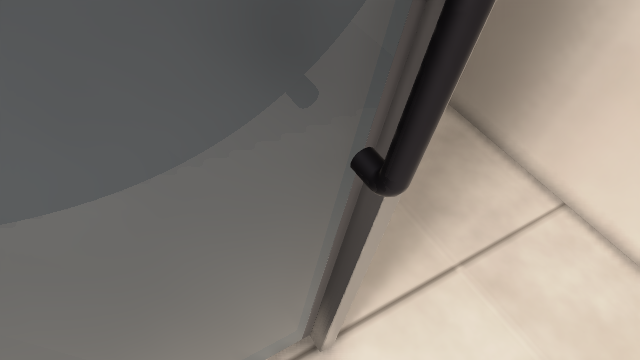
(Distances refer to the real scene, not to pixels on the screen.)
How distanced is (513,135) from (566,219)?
0.221 m

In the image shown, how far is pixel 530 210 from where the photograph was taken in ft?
3.107

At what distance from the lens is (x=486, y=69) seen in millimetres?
1044

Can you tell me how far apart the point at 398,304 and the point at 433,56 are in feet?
1.968

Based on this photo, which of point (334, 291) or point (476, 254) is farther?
point (476, 254)

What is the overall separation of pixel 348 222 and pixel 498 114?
2.392 ft

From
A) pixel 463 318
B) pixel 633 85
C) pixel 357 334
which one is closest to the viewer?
pixel 357 334

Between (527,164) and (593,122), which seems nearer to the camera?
(593,122)

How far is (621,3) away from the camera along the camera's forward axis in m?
0.777

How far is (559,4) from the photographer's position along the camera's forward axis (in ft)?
2.834

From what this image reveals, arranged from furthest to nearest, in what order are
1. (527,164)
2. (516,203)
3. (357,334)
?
(527,164)
(516,203)
(357,334)

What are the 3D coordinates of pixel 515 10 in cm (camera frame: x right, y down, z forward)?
(41.4, -35.9, 94.1)

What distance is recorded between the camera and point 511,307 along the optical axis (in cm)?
77.2

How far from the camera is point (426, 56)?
0.689 feet

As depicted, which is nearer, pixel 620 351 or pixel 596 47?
pixel 620 351

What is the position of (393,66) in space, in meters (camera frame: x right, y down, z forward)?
(0.054, -0.084, 0.328)

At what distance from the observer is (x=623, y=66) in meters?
0.804

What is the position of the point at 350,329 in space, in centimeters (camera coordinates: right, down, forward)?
(4.8, 23.3, 69.4)

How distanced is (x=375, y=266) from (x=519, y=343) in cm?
26.2

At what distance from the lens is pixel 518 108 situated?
3.296 ft

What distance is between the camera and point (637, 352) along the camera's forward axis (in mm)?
753

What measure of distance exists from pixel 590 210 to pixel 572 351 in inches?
13.20

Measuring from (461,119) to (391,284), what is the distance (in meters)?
0.554
